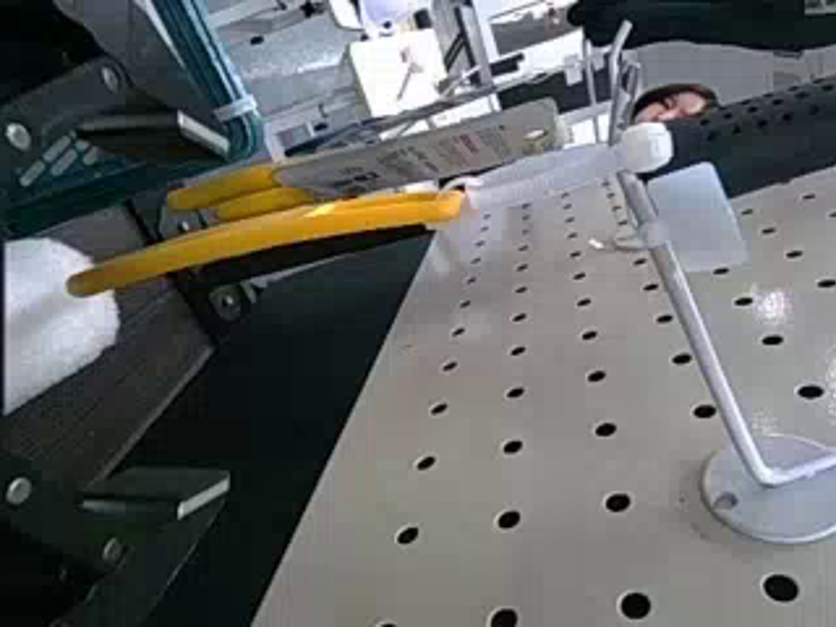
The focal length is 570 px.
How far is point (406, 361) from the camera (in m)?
0.249
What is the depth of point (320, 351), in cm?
43.4
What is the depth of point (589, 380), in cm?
19.8
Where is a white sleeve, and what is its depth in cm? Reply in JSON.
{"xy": [45, 325], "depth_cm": 14.5}
